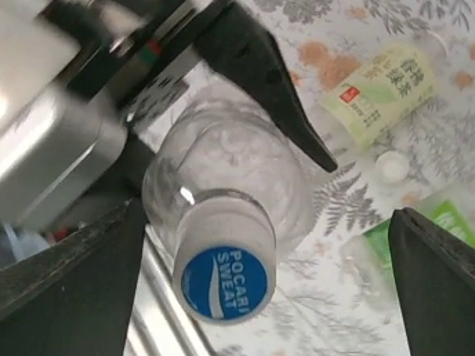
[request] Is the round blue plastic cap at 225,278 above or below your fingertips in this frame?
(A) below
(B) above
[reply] A
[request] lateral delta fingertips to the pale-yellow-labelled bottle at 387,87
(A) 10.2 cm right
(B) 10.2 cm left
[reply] A
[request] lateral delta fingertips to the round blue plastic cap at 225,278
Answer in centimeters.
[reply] 1.1 cm left
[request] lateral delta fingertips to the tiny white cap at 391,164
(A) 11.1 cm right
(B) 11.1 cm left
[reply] A
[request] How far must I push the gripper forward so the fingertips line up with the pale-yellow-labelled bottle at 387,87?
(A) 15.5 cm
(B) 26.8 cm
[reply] B
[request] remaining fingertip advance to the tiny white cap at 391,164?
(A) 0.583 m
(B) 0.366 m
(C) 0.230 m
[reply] C
